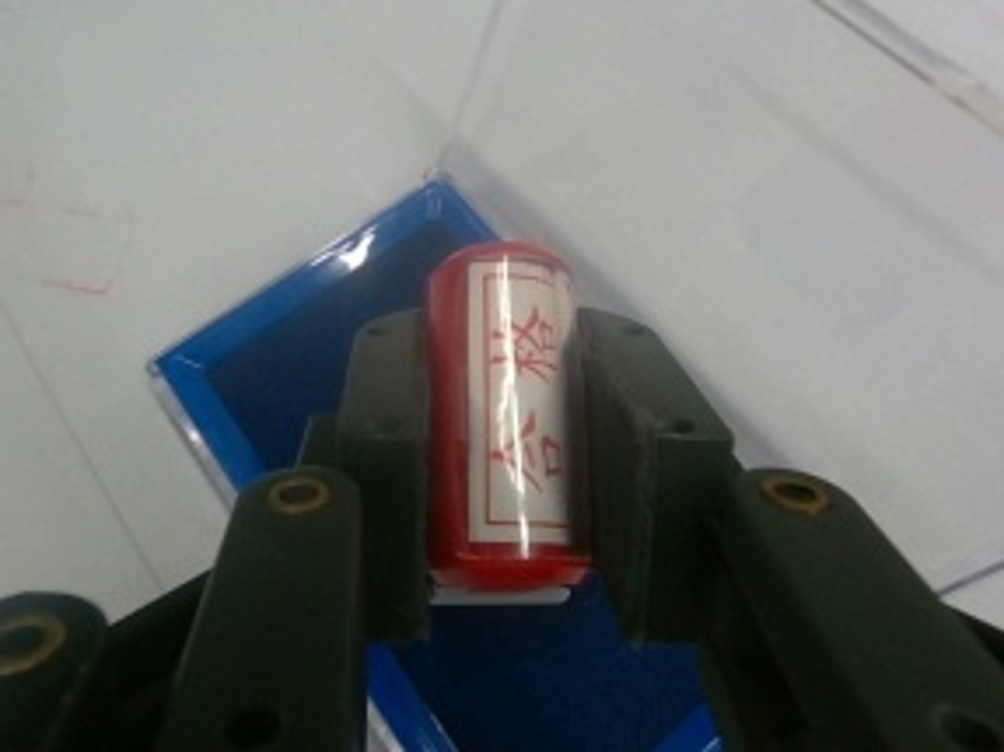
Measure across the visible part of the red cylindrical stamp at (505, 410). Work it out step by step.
True span: about 4.3 cm
Edges: (503, 242), (509, 589)
Apparent span = sqrt((509 - 503)^2 + (589 - 242)^2) = 347 px
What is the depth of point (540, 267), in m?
0.098
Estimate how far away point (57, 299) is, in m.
0.200
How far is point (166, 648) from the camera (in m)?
0.066
